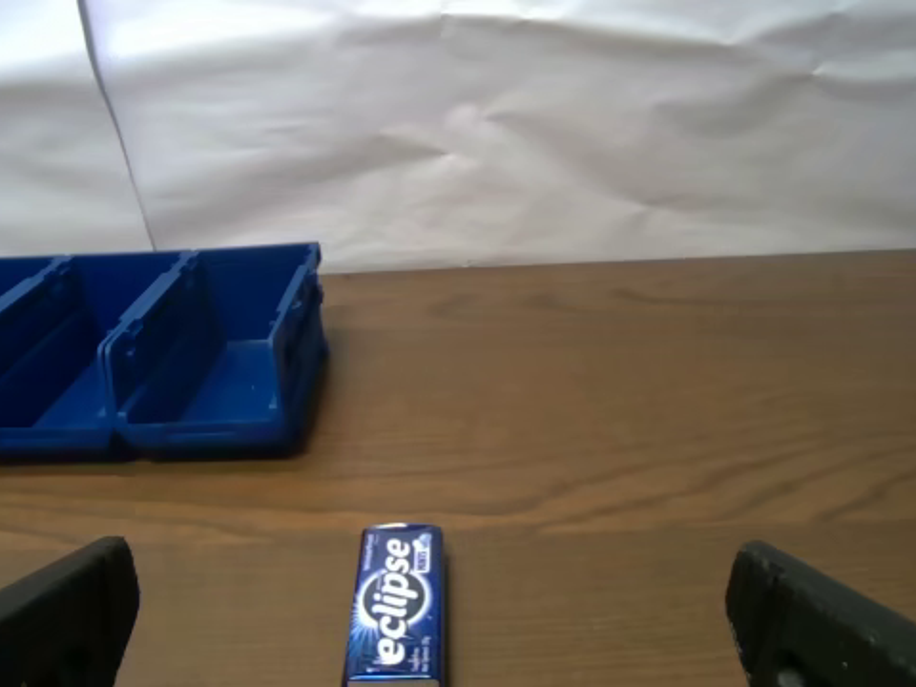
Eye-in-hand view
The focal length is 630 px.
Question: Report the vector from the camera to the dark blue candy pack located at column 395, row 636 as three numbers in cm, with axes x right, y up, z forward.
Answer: [-1.6, -11.2, 24.4]

